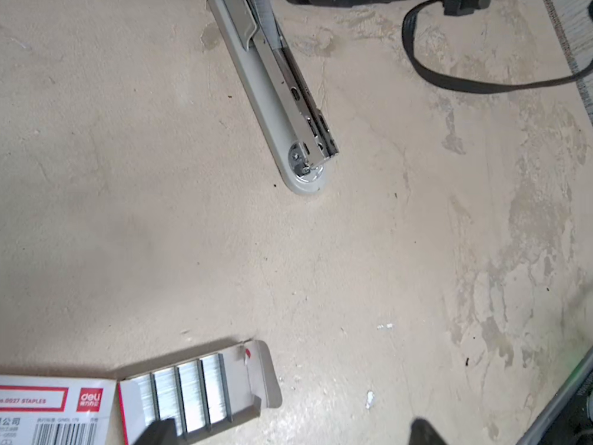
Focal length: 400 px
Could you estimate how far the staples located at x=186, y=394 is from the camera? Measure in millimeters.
215 millimeters
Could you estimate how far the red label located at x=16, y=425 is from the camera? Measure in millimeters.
173 millimeters
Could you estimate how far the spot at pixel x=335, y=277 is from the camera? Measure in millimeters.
287 millimeters
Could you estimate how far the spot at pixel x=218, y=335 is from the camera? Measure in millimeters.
236 millimeters
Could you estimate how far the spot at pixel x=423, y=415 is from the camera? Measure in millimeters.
303 millimeters
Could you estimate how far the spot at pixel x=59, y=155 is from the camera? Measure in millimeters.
211 millimeters
